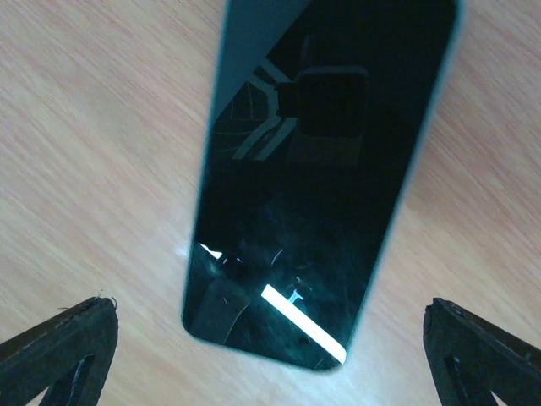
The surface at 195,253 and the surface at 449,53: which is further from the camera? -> The surface at 195,253.
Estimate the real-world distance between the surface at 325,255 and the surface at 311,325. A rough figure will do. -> 3 cm.
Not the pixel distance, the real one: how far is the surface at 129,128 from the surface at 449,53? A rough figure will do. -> 12 cm.
